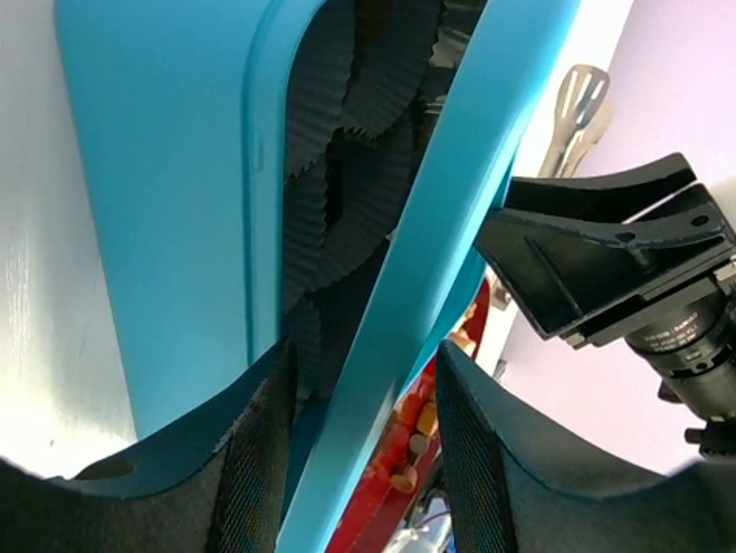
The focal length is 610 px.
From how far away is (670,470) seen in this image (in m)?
1.011

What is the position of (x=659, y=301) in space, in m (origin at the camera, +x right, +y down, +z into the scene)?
(0.136, 0.012, 0.280)

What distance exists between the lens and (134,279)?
0.528 ft

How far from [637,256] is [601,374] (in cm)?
82.2

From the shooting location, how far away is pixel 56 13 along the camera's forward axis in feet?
0.419

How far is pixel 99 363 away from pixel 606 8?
0.678 metres

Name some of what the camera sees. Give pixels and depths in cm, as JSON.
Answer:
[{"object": "teal lid", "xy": [453, 194], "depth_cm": 11.4}]

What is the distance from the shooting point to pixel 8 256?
141 mm

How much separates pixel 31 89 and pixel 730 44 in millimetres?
944

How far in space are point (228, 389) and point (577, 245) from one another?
0.218 metres

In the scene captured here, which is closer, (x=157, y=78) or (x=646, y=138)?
(x=157, y=78)

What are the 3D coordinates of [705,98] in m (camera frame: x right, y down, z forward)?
(0.482, -0.254, 0.854)

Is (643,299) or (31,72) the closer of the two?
(31,72)

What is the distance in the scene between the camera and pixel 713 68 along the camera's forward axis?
33.13 inches

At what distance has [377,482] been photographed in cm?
55.2

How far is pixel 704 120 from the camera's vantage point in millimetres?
862

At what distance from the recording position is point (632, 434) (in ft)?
3.366

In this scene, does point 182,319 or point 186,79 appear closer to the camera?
point 186,79
